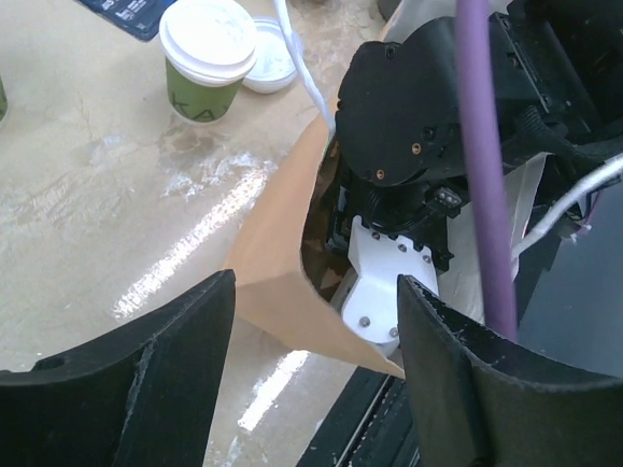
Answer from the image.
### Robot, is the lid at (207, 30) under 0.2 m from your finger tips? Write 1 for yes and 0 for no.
0

